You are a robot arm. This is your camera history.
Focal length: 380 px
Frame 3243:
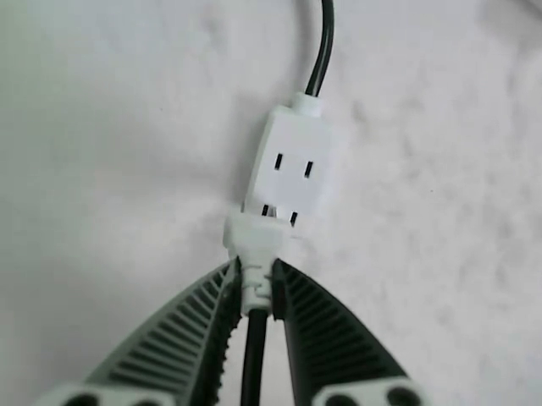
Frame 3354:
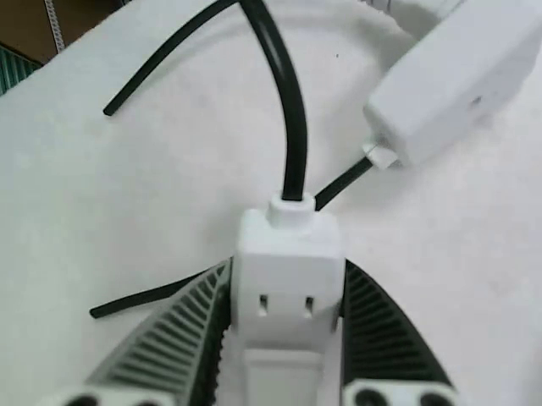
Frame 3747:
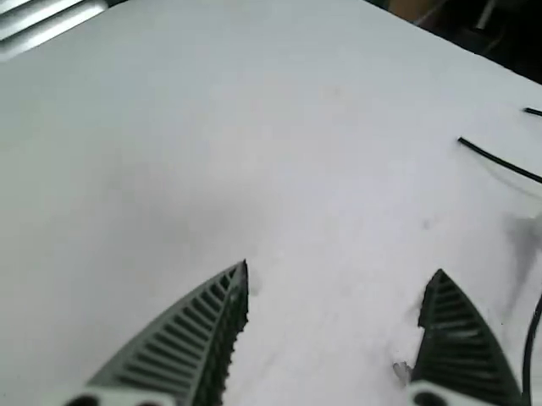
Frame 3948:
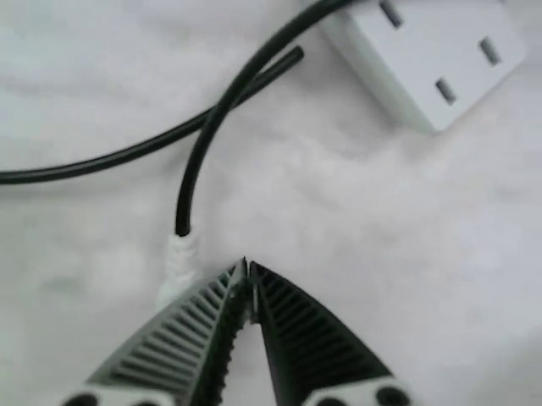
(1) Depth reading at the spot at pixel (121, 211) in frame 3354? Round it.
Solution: approximately 7 in
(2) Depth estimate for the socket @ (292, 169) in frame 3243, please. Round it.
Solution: approximately 6 in
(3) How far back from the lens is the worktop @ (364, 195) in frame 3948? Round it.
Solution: approximately 5 in
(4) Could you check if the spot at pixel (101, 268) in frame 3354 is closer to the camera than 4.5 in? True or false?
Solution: false
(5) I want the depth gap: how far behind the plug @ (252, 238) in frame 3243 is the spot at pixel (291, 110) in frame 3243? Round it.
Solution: approximately 1 in
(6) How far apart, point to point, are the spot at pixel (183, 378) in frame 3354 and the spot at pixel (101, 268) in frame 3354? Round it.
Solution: approximately 4 in
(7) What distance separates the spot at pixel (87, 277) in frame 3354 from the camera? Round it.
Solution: approximately 7 in
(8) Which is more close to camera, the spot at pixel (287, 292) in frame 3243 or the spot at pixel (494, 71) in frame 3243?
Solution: the spot at pixel (287, 292) in frame 3243
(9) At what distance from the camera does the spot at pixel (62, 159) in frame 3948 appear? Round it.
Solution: approximately 4 in
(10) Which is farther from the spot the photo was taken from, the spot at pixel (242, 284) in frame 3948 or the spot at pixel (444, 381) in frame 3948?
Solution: the spot at pixel (444, 381) in frame 3948
